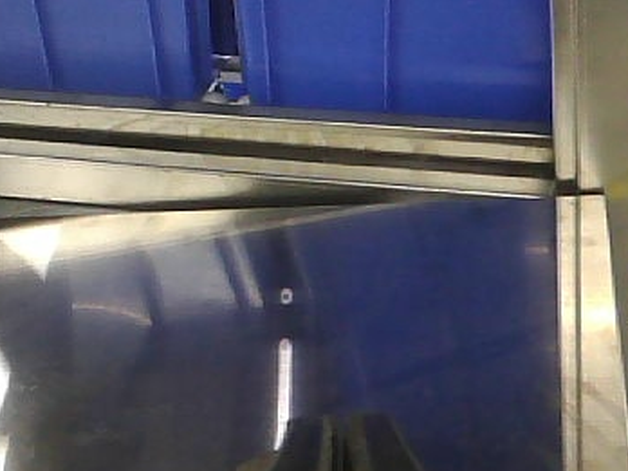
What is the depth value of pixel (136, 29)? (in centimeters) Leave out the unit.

75.8

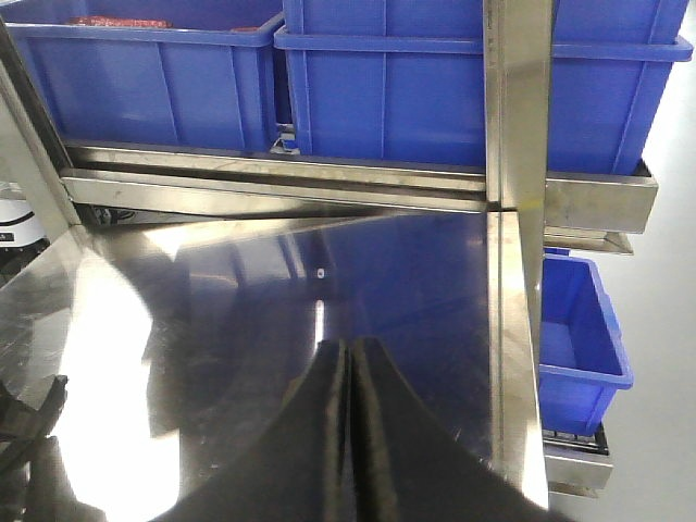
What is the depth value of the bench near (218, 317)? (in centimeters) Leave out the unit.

54.7

